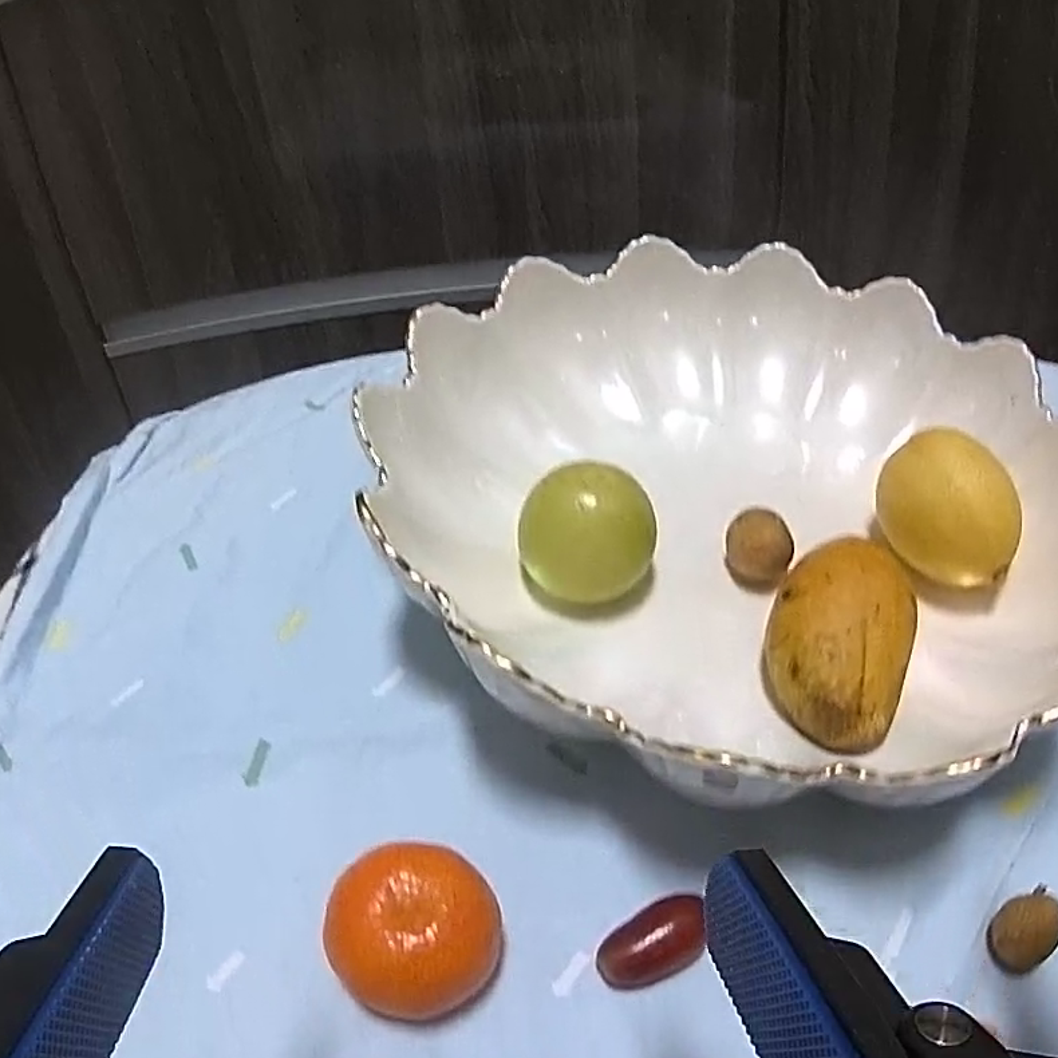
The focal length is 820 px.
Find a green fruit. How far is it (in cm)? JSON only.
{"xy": [584, 533], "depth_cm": 26.0}
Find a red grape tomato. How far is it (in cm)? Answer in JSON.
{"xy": [651, 938], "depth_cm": 19.7}
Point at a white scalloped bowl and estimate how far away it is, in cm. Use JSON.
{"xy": [709, 359], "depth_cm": 34.8}
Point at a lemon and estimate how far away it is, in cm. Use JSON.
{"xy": [950, 506], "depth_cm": 24.2}
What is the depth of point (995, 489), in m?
0.235
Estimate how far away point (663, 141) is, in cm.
52.9
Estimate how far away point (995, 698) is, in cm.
22.0
